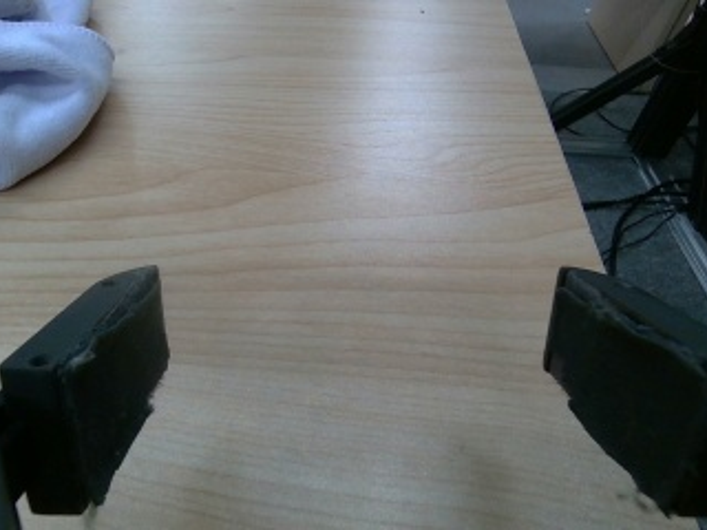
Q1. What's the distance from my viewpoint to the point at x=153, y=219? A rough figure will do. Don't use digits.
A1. Sixteen centimetres.

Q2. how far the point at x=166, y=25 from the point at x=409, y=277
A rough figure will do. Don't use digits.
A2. Twenty-three centimetres.

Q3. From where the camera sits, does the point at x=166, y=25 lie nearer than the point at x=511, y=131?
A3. No.

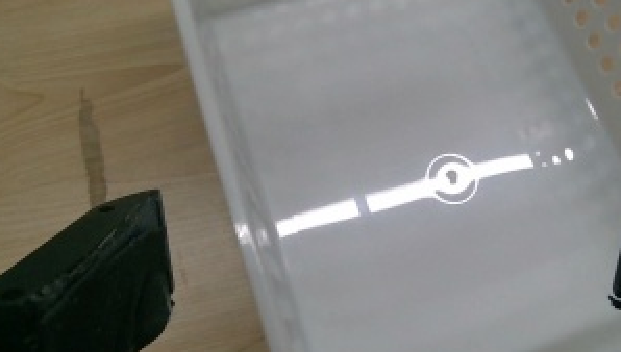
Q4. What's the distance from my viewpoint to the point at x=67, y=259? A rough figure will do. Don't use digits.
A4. Seven centimetres.

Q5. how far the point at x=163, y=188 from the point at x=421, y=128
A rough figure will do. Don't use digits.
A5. Fourteen centimetres.

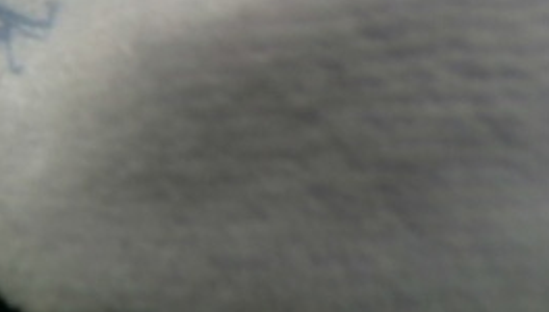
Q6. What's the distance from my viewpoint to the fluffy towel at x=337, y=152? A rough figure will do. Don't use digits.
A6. Seven centimetres.

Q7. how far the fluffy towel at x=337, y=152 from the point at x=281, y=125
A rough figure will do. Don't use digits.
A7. One centimetre.

